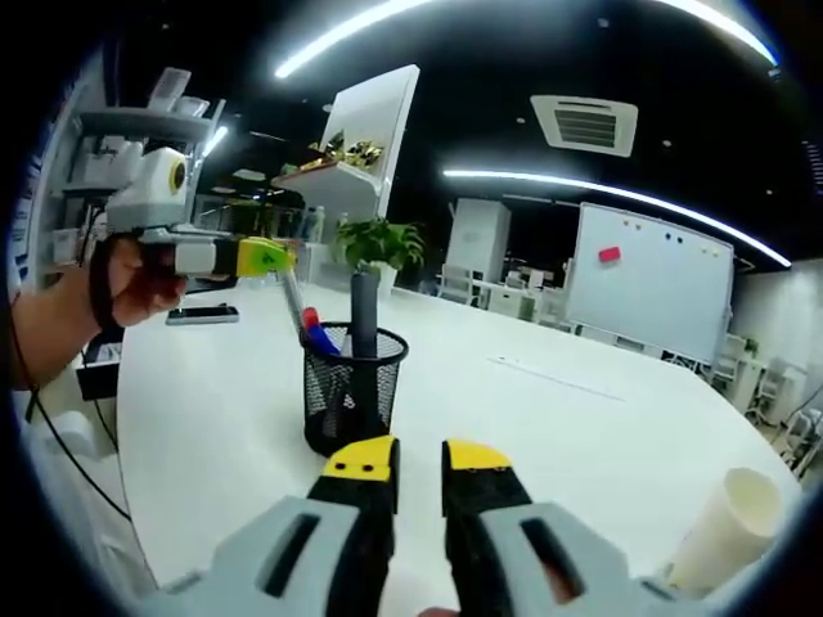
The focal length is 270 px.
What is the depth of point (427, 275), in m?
5.253
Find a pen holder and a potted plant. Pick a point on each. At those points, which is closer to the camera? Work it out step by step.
Pen holder: pixel (347, 391), depth ≈ 18.0 cm
Potted plant: pixel (383, 244), depth ≈ 93.5 cm
Compare the depths: 18.0 < 93.5
Answer: pen holder
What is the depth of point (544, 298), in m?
2.945
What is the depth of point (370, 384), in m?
0.184
